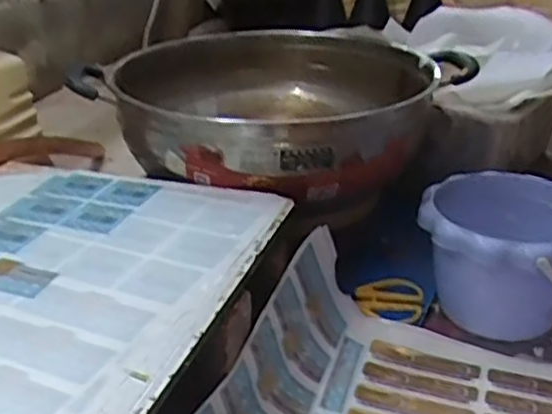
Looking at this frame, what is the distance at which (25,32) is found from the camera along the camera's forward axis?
3.875ft

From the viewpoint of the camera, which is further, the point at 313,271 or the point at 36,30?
the point at 36,30

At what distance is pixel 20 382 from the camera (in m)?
0.403

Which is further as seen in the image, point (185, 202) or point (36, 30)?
point (36, 30)

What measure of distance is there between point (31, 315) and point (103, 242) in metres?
0.097

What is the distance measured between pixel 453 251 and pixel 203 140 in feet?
0.755

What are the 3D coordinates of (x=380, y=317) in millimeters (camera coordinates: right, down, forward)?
(96, 102, 659)

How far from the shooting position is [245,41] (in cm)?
85.7

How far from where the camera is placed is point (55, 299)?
1.564 feet

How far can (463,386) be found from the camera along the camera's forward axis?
594 mm

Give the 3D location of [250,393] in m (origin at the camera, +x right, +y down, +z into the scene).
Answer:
(-0.019, 0.139, 0.531)

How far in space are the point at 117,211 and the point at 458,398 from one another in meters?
0.317

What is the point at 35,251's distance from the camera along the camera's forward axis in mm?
534

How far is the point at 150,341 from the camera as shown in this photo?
42.8cm

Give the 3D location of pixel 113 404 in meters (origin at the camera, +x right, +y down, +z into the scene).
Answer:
(-0.088, 0.107, 0.384)

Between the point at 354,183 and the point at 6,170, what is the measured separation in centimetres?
32.8

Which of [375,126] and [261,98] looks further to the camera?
[261,98]

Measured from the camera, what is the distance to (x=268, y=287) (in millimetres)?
546

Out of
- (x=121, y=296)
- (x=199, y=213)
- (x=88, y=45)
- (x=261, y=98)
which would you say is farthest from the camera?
(x=88, y=45)

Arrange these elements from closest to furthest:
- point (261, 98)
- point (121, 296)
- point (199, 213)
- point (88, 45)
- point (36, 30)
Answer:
point (121, 296)
point (199, 213)
point (261, 98)
point (36, 30)
point (88, 45)

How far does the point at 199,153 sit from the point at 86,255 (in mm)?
135

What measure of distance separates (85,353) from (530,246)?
348 mm

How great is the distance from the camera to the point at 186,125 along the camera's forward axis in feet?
1.942
